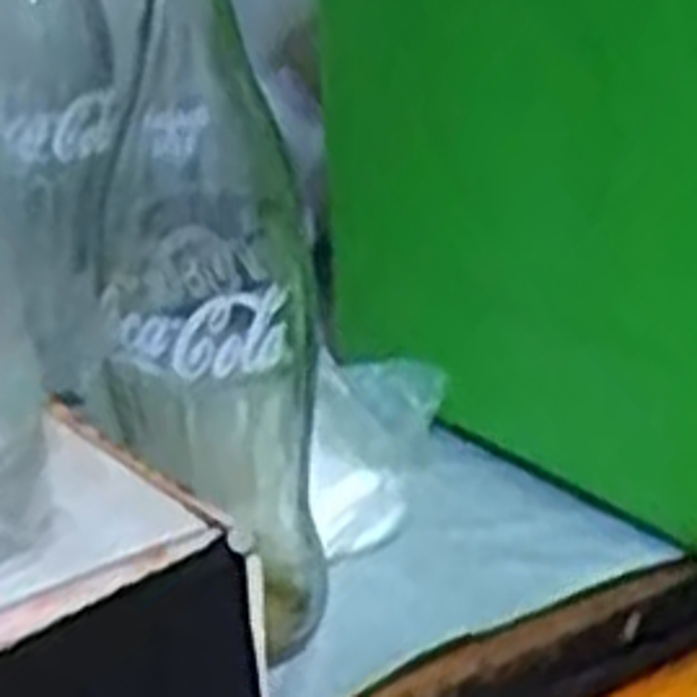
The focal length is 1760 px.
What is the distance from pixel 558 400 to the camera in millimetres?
768

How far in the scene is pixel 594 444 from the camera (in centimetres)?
76.0

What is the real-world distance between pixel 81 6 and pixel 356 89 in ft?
0.425

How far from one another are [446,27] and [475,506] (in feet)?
0.715

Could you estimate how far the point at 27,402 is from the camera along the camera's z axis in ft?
1.749

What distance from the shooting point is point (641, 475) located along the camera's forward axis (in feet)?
2.458

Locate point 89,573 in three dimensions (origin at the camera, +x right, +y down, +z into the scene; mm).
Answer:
(-82, 71, 552)

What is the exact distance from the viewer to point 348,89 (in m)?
0.830

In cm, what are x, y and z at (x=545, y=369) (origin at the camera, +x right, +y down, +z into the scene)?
(8.6, 0.9, 77.2)

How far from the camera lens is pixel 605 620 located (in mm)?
715

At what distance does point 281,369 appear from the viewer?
2.063 feet

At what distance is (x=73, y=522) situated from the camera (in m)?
0.579

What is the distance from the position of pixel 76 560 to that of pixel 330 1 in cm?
34.8

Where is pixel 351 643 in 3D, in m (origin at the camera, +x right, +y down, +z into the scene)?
(0.001, 0.117, 0.692)

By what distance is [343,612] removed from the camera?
0.698 metres
